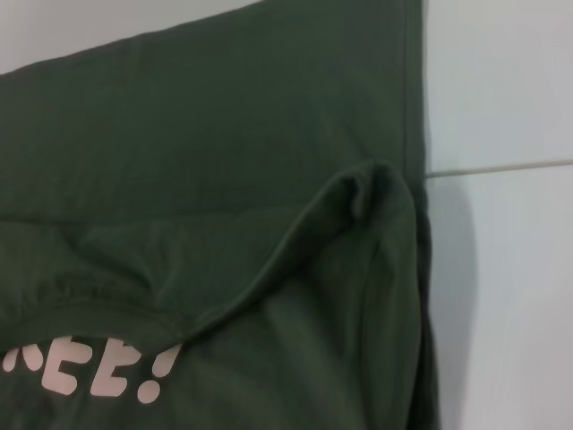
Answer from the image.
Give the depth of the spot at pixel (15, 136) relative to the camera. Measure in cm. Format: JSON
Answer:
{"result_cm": 52.0}
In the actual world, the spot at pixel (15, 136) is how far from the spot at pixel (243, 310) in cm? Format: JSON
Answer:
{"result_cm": 33.2}
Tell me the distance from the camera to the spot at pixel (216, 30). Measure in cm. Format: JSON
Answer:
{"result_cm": 50.3}
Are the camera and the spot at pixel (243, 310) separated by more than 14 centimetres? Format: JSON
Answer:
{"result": true}
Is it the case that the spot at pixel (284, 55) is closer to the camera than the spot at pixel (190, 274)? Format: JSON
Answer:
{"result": false}
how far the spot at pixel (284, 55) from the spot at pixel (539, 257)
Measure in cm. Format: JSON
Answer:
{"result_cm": 26.4}
